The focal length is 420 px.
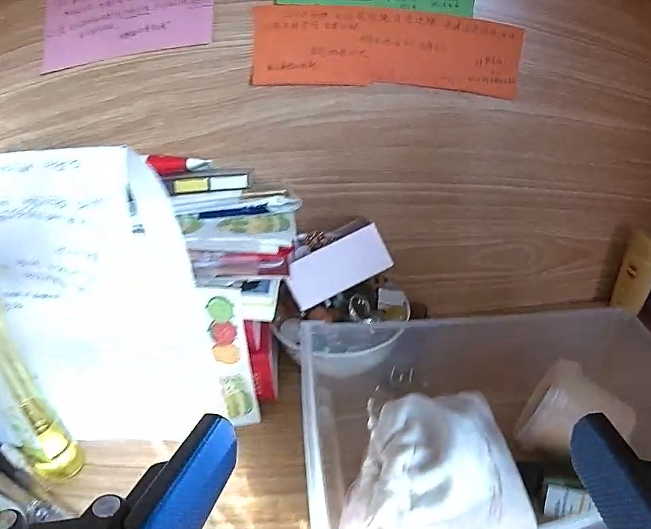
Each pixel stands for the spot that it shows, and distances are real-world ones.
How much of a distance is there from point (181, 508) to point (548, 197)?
0.38m

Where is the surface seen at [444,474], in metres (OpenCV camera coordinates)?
(0.050, 0.093, 0.163)

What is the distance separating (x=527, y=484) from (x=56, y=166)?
0.28 m

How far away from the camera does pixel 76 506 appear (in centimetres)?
21.3

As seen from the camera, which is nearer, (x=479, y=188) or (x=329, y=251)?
(x=329, y=251)

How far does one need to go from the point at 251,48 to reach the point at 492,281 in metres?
0.30

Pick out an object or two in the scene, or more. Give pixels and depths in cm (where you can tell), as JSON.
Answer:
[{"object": "tall yellow-green bottle", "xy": [2, 349]}, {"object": "cream lidded cup", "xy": [569, 412], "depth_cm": 21.0}, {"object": "white cloth pouch", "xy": [439, 467], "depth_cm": 16.5}, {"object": "clear plastic bin", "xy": [473, 359]}]

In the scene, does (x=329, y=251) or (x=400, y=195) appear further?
(x=400, y=195)

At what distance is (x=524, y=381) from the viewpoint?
0.975ft

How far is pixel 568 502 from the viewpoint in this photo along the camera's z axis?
0.18 metres

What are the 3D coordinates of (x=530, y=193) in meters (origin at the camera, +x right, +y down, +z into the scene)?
(0.183, -0.068, 0.346)

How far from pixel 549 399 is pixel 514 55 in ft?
0.86

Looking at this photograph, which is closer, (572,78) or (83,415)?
(83,415)

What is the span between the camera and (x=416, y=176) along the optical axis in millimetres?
333

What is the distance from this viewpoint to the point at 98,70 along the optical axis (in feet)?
0.87

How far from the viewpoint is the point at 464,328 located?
265 millimetres

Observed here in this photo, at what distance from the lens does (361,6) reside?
26.3 cm

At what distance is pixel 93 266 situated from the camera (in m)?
0.16
